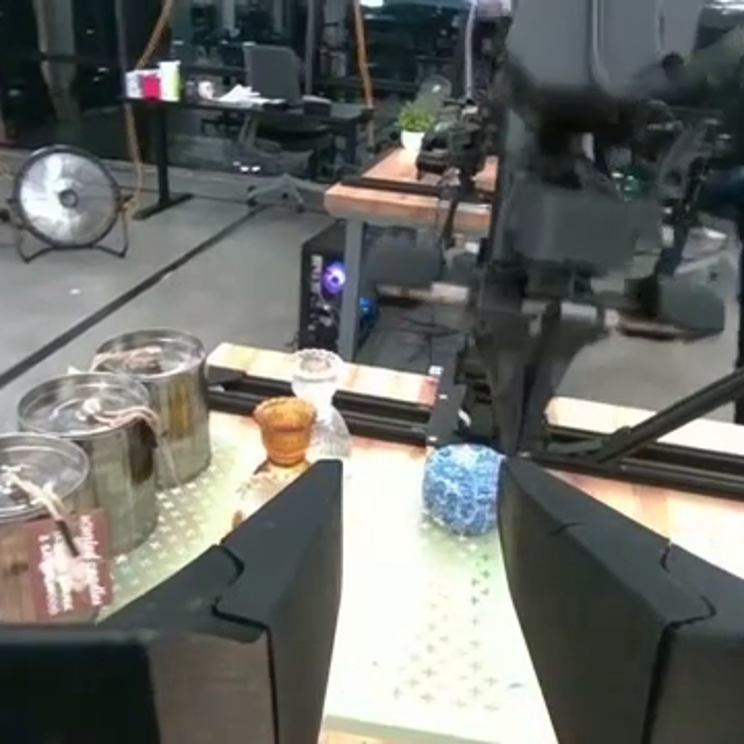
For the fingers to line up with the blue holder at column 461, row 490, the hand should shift 5.5 cm to the right.
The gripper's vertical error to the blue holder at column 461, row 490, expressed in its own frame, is 17.0 cm down.
